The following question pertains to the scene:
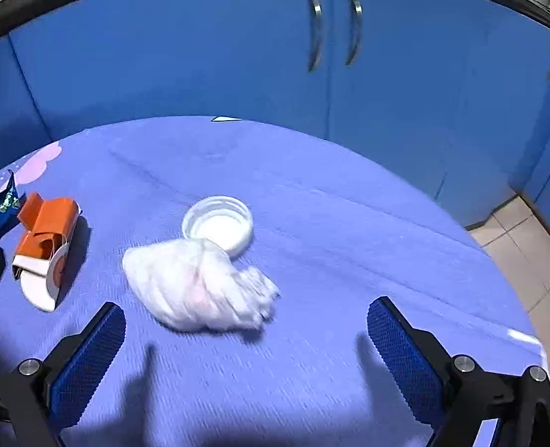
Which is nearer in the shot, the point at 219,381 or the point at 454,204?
the point at 219,381

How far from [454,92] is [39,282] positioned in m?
0.65

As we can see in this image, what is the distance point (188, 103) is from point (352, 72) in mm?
226

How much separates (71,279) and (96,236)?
35mm

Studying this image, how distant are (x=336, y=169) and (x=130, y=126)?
0.20 meters

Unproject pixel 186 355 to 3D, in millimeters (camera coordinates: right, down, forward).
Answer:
(-41, 63, 131)

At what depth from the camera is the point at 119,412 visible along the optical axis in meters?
0.11

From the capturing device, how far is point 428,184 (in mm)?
655

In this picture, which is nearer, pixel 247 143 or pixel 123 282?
pixel 123 282

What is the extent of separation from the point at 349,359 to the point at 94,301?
14.0cm

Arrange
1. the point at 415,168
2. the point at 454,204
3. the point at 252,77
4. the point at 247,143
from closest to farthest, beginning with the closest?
the point at 247,143 < the point at 252,77 < the point at 415,168 < the point at 454,204

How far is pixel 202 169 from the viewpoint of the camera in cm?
21.9

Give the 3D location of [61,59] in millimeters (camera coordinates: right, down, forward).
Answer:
(-224, -176, 229)

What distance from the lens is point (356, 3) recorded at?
292 mm

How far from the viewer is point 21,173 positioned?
0.23 meters

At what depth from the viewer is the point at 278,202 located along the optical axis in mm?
197

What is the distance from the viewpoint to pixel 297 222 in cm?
18.6

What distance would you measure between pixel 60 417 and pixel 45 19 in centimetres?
34.3

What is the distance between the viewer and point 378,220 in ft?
0.61

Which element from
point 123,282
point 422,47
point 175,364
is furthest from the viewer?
point 422,47

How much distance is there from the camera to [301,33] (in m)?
0.31

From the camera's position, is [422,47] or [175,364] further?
[422,47]

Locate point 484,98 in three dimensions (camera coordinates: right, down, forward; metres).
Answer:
(0.462, -0.261, 0.501)
